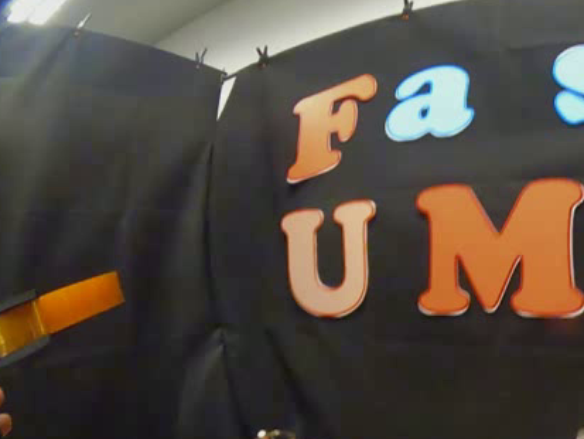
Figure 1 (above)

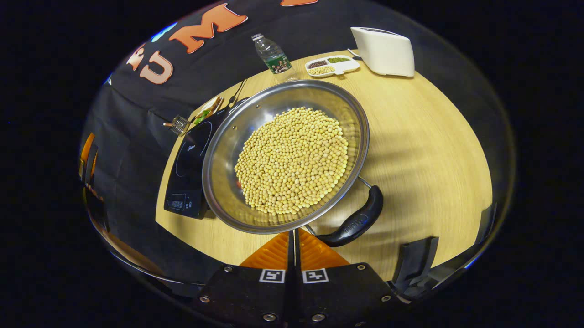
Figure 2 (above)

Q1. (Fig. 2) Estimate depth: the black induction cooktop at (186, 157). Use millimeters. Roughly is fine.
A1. 327

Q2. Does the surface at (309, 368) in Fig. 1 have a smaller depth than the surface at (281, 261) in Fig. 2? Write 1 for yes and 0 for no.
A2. 0

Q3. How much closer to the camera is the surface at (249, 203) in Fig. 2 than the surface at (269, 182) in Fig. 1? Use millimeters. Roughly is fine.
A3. 912

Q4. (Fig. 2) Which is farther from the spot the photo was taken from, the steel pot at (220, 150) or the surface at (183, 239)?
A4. surface at (183, 239)

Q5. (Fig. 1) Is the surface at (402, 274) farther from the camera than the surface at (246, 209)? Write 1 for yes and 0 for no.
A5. 0

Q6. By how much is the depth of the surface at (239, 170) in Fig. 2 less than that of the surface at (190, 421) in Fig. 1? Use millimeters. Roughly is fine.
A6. 852

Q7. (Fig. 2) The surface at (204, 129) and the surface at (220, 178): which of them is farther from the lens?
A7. surface at (204, 129)

